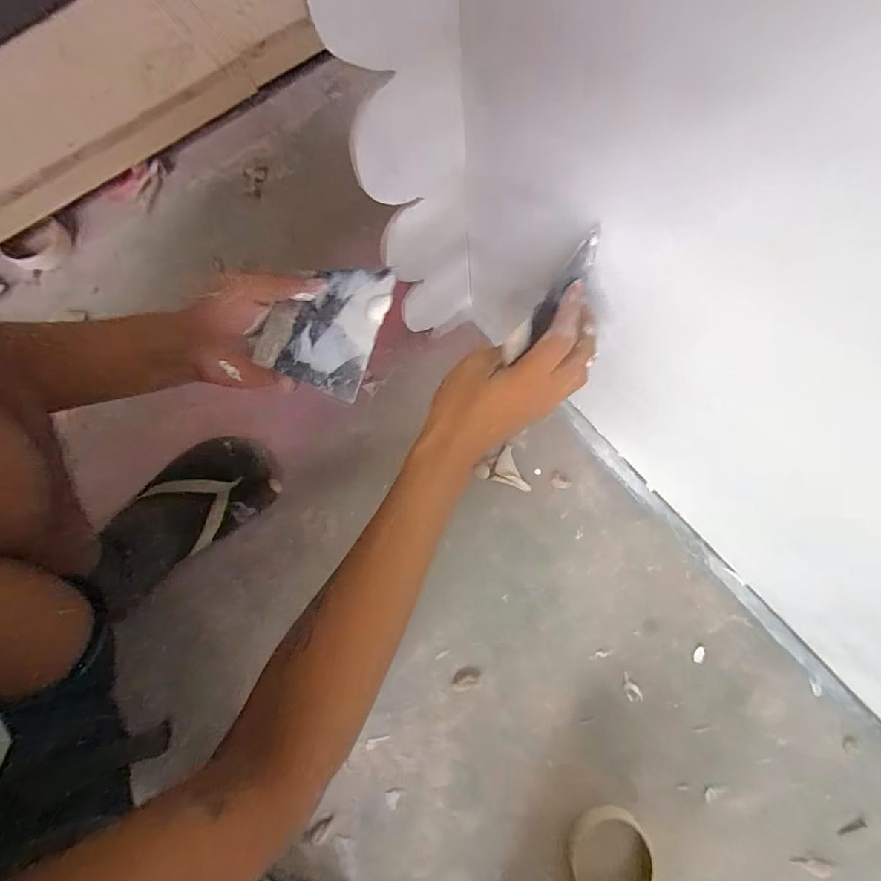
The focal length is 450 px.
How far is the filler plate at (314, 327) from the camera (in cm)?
34.8
